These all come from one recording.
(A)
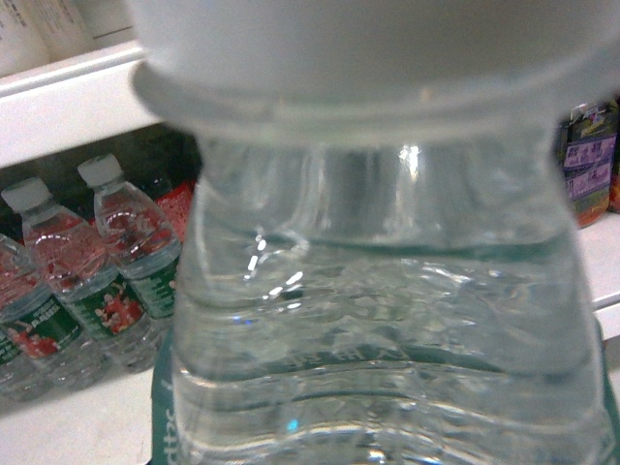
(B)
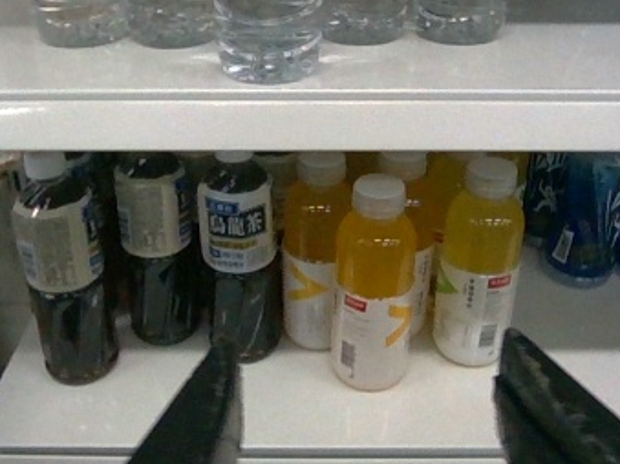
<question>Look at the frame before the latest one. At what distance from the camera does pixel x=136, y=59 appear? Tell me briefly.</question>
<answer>Maybe 0.186 m.</answer>
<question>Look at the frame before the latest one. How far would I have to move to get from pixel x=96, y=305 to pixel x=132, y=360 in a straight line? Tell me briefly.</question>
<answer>0.081 m or so.</answer>
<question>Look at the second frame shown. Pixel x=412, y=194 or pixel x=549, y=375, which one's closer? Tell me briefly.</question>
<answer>Pixel x=549, y=375, I think.</answer>
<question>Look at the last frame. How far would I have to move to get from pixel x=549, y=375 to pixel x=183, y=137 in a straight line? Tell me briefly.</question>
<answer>Looks like 0.346 m.</answer>
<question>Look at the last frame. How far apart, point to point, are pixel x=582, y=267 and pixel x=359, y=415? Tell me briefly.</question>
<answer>Looks like 0.294 m.</answer>
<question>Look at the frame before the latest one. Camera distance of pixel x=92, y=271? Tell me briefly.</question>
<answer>Its depth is about 0.356 m.</answer>
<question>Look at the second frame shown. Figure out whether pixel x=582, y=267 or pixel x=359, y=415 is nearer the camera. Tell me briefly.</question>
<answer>Pixel x=359, y=415.</answer>
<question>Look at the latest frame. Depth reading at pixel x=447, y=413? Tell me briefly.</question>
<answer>The camera is 0.607 m from pixel x=447, y=413.</answer>
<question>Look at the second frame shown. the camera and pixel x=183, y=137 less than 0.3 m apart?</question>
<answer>No.</answer>
